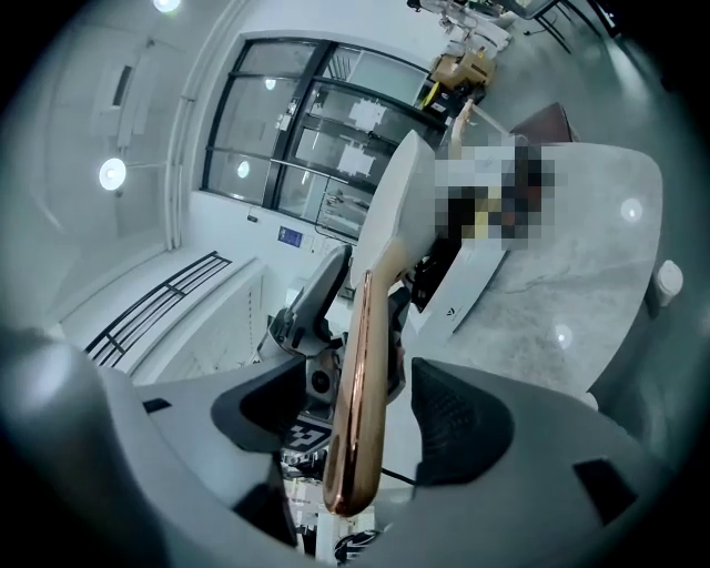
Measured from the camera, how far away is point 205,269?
2468 mm

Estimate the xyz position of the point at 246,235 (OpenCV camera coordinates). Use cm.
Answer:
(-203.8, -79.8, 275.3)

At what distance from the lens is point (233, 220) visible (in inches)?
102.81

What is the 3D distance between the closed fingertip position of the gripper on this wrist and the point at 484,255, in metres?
0.200

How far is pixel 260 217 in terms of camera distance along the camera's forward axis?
102.82 inches

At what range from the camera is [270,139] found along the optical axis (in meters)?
2.196

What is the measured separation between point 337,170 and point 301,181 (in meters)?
0.653

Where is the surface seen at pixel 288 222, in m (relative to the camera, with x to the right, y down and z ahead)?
(-1.143, -0.952, 2.654)

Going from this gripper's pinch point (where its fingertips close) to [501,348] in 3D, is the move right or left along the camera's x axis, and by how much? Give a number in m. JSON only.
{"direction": "right", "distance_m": 0.185}

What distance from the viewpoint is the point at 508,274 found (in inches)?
7.19

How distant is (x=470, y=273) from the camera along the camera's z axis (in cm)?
19.1

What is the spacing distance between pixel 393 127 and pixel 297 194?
1941 millimetres

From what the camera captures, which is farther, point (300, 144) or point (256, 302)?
point (256, 302)

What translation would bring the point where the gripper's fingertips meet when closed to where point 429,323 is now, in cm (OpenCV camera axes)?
(11.0, 1.0, 11.6)

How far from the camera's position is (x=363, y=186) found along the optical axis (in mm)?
2582

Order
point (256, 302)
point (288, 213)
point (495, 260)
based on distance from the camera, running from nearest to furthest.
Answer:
1. point (495, 260)
2. point (288, 213)
3. point (256, 302)

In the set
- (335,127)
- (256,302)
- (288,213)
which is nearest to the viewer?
(335,127)

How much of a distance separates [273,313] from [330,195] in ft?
9.292

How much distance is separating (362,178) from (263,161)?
1.775 meters

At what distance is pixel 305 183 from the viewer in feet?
8.461

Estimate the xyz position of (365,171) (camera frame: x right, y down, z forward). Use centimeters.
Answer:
(14.3, -174.4, 246.2)

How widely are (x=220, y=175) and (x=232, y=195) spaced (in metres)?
0.515

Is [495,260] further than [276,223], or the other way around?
[276,223]

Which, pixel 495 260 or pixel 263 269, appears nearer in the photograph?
pixel 495 260

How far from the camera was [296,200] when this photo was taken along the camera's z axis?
2716mm

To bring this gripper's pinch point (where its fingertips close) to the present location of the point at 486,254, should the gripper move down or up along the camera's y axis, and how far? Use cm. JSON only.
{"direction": "up", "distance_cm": 8.3}

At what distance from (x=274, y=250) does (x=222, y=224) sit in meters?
1.202
